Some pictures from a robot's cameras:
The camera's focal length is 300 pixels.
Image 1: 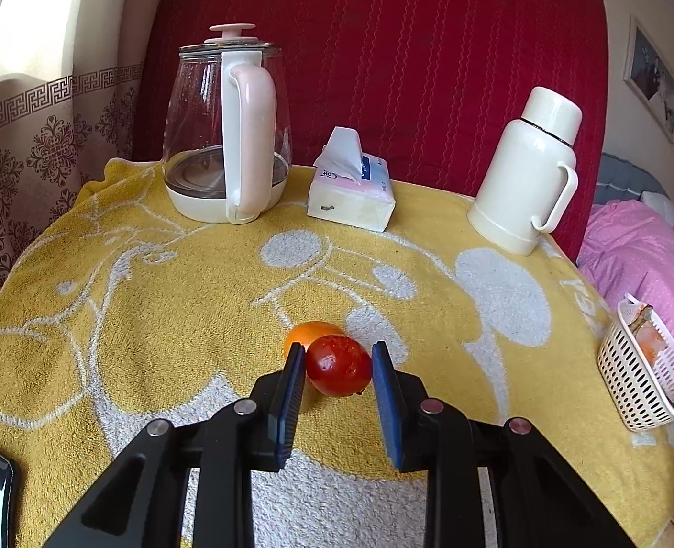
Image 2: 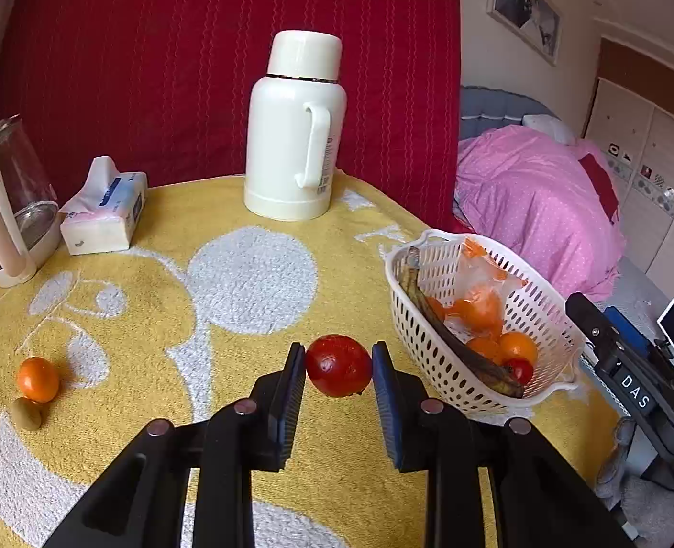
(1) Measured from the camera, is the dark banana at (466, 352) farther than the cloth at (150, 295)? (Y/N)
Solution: N
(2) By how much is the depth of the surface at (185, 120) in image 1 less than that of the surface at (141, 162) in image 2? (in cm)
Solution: 41.4 centimeters
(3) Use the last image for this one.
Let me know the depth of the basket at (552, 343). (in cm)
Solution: approx. 21.9 centimeters
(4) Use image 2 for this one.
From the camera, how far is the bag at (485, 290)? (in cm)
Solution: approx. 24.1 centimeters
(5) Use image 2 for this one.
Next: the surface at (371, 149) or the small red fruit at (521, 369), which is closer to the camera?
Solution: the small red fruit at (521, 369)
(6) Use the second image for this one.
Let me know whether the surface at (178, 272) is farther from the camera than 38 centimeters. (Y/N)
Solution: N
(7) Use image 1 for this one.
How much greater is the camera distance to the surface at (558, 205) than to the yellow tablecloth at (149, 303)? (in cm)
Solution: approx. 10.3 centimeters
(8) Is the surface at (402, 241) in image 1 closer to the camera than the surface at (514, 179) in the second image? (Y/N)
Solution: Y
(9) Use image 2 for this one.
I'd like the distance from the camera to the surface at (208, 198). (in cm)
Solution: approx. 38.1 centimeters
